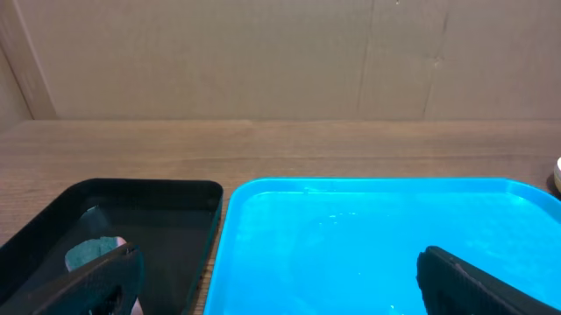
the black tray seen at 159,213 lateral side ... left
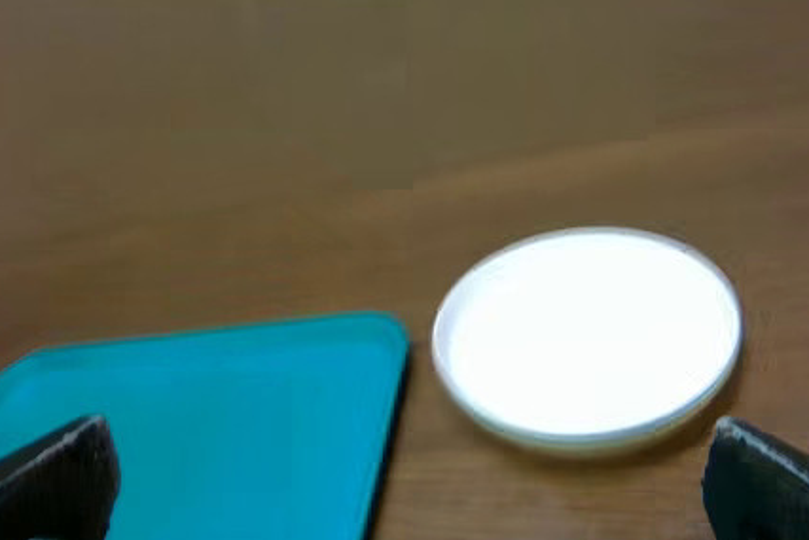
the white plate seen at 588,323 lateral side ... right
